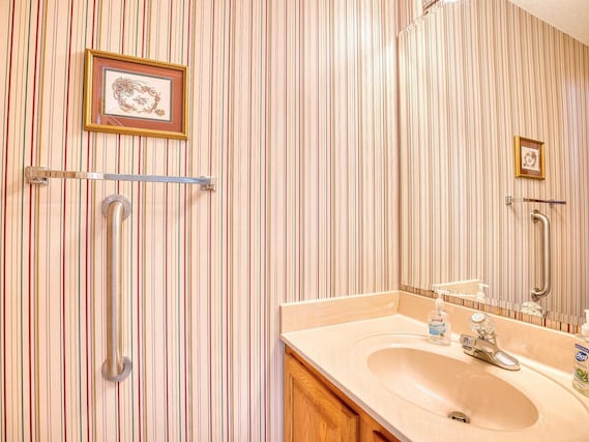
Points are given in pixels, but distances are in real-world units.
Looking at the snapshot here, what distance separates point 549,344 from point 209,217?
1.02m

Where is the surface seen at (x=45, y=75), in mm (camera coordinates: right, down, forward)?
(-664, -388, 764)

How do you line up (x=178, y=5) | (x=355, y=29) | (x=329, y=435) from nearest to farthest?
1. (x=329, y=435)
2. (x=178, y=5)
3. (x=355, y=29)

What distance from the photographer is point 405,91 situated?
1.24 m

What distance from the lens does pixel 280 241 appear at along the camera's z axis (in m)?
1.03

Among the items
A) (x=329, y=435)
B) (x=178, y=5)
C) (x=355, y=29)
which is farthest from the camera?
(x=355, y=29)

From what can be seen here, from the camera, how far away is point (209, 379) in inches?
36.4

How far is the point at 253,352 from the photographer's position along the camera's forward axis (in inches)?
38.7

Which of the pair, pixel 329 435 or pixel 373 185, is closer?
pixel 329 435

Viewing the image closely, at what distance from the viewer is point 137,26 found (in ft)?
2.82

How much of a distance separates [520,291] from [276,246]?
76cm

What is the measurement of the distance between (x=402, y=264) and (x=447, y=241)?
22cm

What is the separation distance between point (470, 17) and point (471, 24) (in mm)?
30

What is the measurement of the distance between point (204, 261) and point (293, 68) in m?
0.75

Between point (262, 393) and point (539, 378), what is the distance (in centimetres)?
79

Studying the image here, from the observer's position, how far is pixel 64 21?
0.79m

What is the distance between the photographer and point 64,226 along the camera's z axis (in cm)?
77

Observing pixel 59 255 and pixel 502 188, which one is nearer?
pixel 59 255

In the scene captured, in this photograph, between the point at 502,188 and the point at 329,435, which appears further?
the point at 502,188

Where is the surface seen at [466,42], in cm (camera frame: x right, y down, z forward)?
(61, -63, 105)

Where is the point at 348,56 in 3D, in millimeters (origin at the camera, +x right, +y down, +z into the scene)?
(211, -649, 1151)

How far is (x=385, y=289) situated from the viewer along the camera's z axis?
123 cm

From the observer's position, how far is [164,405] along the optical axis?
34.3 inches
